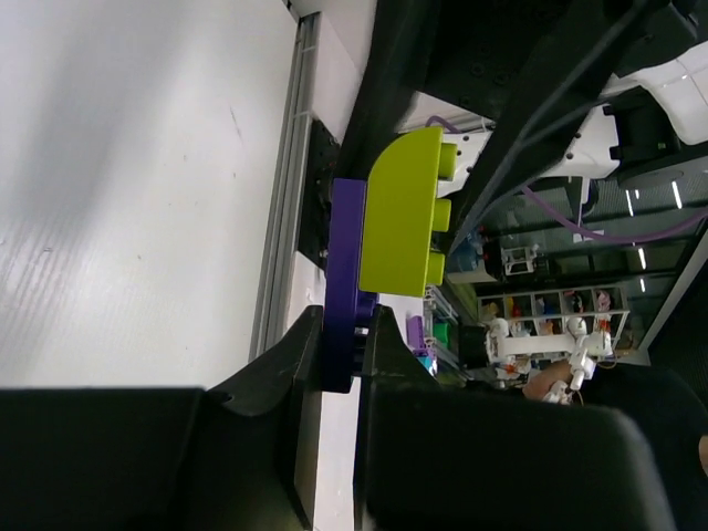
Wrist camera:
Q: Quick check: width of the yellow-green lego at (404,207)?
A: Something like 2.4 cm.
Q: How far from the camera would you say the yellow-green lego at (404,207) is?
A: That's 12.3 cm.
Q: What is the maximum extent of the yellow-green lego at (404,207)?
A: Around 4.6 cm long.
